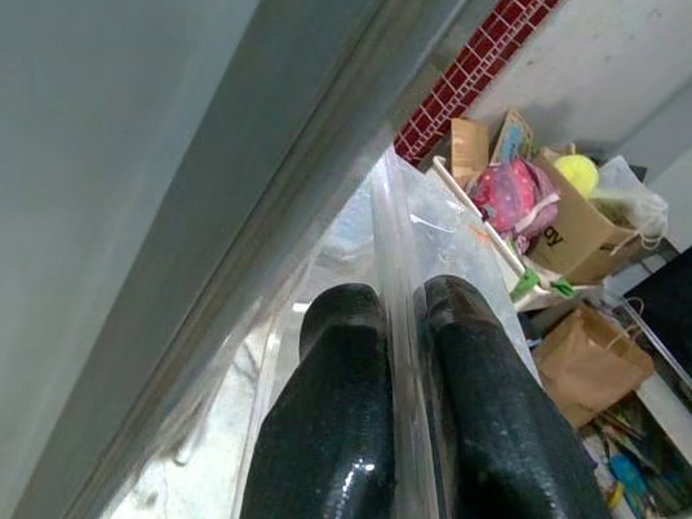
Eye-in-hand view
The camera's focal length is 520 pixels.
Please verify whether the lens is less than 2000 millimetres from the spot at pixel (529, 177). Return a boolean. True
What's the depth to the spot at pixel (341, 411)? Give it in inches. Approximately 2.4 inches
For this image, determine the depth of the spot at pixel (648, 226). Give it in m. Approximately 1.189 metres
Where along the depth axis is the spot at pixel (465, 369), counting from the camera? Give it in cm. Approximately 6.8 centimetres
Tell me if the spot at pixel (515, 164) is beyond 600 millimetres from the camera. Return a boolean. True
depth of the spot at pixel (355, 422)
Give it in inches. Approximately 2.4 inches
